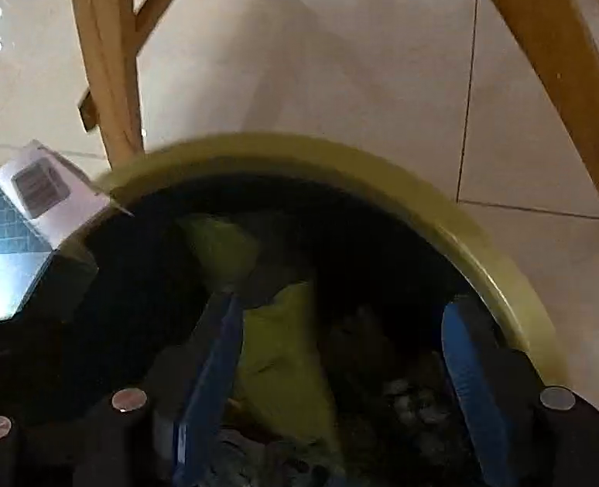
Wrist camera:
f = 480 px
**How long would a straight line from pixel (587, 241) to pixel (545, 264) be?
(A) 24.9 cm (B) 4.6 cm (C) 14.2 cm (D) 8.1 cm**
B

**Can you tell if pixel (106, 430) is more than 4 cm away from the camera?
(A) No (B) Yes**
B

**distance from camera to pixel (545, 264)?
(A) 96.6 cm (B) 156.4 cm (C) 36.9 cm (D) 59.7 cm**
C

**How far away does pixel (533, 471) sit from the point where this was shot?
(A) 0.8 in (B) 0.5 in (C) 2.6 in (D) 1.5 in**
C

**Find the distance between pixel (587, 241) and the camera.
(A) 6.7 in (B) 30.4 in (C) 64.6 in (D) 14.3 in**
D

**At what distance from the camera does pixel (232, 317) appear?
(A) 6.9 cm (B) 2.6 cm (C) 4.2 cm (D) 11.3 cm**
D

